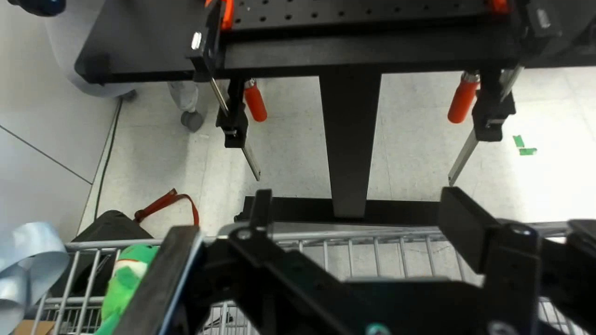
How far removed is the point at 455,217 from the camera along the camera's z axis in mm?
154

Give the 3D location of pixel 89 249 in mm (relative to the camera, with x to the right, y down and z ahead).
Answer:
(-189, 73, 309)

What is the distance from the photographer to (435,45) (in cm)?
27.6

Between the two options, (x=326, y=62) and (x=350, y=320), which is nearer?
(x=350, y=320)

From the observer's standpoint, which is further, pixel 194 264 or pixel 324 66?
pixel 324 66

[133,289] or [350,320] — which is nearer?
[350,320]

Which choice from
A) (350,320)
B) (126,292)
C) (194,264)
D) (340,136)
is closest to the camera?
(350,320)

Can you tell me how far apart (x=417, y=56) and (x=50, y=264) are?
35.7 cm

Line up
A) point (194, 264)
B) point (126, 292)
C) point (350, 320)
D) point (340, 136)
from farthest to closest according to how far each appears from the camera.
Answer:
point (340, 136)
point (126, 292)
point (194, 264)
point (350, 320)

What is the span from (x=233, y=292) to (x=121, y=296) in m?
0.19

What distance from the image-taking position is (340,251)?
94.9 cm

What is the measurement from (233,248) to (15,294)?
283mm

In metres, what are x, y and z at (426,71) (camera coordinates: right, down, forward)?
(0.104, -0.079, 0.278)

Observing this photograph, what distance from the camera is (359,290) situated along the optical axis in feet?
0.30

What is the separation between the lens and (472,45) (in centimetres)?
27.1

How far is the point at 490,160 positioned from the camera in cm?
96.4

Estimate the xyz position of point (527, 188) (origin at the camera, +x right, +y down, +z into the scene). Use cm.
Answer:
(61.1, 5.4, 91.3)

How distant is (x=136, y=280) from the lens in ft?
0.87

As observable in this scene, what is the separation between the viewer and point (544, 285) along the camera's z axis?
0.282ft

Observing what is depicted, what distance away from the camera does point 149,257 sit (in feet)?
0.90

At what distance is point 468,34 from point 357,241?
0.19 meters

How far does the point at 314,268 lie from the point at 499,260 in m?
0.05
